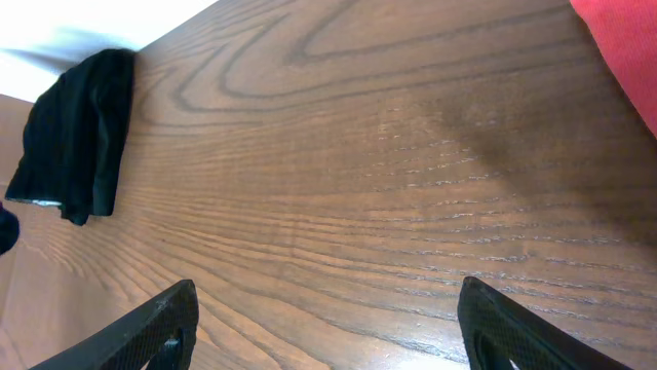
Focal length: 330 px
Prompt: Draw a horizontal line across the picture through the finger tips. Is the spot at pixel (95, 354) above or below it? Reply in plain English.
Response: The spot at pixel (95, 354) appears below the finger tips in the picture.

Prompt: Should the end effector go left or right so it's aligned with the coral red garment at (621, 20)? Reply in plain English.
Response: For alignment with the coral red garment at (621, 20), the direction of travel is right.

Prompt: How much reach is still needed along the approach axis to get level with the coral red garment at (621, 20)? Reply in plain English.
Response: The remaining forward travel before the fingers are even with the coral red garment at (621, 20) is 75 mm.

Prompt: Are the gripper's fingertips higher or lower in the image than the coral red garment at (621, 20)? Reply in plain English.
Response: In the image, the gripper's fingertips appear lower than the coral red garment at (621, 20).

